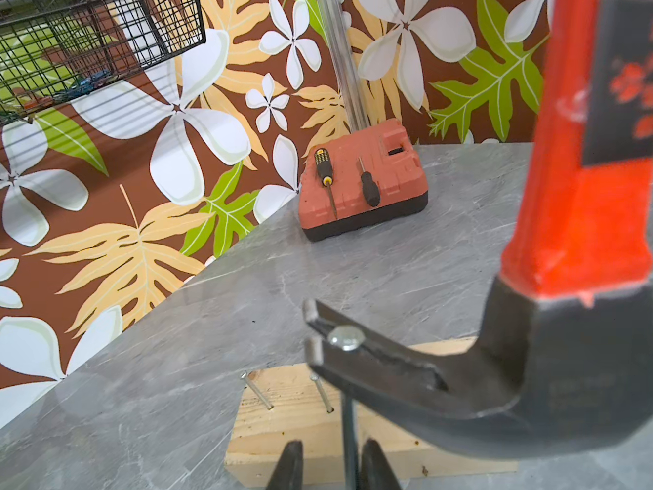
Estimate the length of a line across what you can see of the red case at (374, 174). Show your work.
Real size: about 18.5 cm
Edges: (299, 200), (420, 160)
Size in pixels = sqrt((420 - 299)^2 + (200 - 160)^2) = 127 px
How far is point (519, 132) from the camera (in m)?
0.595
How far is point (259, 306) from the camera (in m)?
0.444
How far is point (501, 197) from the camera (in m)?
0.443
